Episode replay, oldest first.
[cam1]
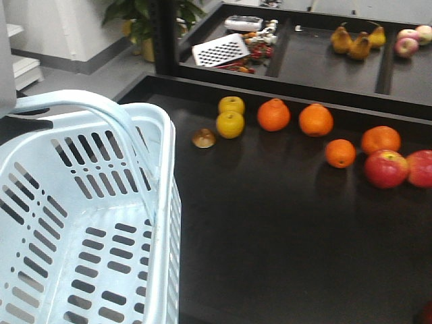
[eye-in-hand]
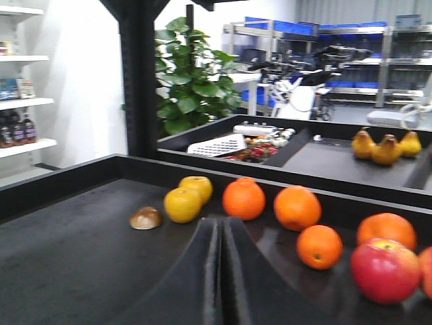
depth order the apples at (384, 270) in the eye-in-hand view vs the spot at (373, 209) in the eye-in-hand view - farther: spot at (373, 209) in the eye-in-hand view
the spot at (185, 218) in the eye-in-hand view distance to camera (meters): 0.772
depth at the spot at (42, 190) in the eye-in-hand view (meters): 0.881
